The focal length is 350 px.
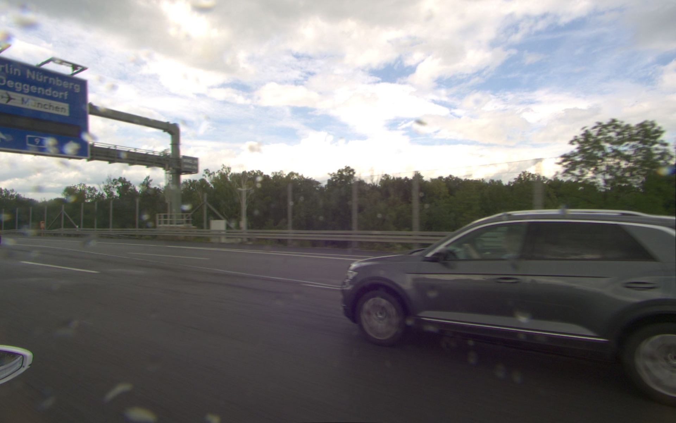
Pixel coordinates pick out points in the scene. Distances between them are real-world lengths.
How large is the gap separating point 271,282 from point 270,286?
0.48 metres

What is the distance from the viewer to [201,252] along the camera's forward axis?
670 inches

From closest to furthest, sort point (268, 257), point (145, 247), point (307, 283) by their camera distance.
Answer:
point (307, 283) < point (268, 257) < point (145, 247)

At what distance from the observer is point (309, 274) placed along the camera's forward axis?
9649mm

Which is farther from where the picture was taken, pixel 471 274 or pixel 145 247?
pixel 145 247

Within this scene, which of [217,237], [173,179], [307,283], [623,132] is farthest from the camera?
[623,132]

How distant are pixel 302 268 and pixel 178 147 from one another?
2694 cm

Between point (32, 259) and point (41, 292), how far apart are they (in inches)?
346

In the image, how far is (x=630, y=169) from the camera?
35.5 m

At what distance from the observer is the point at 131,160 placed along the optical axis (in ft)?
91.8

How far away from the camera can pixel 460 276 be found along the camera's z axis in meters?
3.53

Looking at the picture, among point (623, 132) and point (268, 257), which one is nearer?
point (268, 257)

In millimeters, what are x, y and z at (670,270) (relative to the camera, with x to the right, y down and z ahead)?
(2682, 410, 2791)

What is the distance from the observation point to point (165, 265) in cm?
1193

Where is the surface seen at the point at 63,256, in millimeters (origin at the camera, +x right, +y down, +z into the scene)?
(-12060, 1616, 15150)

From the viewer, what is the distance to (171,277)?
909 cm

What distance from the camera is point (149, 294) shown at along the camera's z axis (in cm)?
719

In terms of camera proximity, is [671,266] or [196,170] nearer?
[671,266]

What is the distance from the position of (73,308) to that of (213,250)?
40.0ft

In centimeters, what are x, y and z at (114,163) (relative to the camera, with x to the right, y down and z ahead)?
(-1769, -416, 2725)

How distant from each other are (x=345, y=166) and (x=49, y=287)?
5289 centimetres

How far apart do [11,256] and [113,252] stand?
377 cm

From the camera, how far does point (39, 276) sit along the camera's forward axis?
9.59 meters
